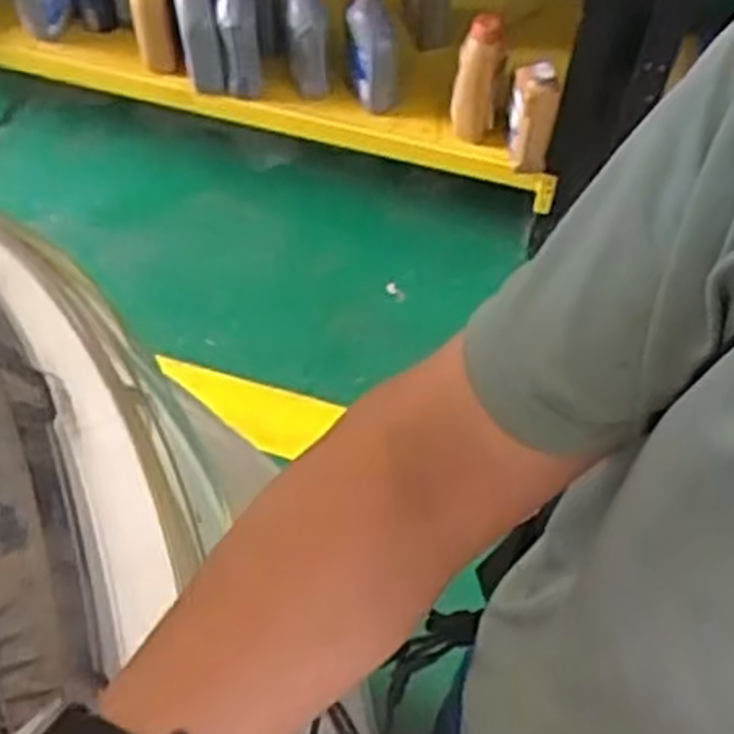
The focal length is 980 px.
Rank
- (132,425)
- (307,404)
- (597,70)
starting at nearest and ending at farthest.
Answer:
(132,425)
(597,70)
(307,404)

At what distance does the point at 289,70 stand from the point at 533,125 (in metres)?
0.48

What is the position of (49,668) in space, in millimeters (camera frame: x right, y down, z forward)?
(-160, 153, 507)

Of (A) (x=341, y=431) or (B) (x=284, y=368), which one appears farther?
(B) (x=284, y=368)

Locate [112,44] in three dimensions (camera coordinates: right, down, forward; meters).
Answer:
(-0.447, -0.571, 1.789)

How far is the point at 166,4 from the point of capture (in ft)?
5.34

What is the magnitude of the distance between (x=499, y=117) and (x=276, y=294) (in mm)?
547

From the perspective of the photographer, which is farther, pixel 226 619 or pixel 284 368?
pixel 284 368

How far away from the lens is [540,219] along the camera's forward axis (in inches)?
70.40

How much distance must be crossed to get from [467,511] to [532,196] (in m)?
1.42

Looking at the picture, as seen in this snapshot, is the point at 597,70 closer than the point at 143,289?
Yes

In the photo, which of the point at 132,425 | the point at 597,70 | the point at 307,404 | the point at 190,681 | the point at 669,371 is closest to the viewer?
the point at 669,371

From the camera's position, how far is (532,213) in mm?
1793

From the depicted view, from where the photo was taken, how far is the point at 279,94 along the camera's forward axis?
5.849 ft

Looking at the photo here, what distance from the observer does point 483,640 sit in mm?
552

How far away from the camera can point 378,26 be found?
64.16 inches

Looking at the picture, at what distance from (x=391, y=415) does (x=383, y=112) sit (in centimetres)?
143.2

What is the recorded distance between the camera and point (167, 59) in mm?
1739

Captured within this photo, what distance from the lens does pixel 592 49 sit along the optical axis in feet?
4.83

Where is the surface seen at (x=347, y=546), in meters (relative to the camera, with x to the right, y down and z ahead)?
(-0.007, 0.071, 0.384)

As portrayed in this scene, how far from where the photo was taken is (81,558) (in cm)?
52.9

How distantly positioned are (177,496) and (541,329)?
316mm

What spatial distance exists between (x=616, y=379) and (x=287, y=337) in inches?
62.62
